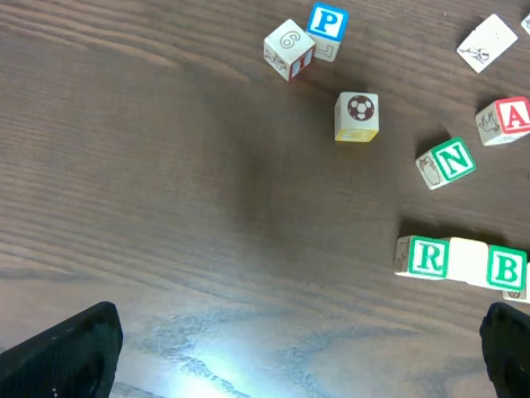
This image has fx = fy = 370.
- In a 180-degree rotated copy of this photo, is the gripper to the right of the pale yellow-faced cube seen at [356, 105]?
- yes
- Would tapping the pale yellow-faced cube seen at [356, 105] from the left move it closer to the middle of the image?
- no
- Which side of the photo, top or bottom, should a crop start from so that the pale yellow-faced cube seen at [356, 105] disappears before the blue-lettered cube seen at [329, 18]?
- bottom
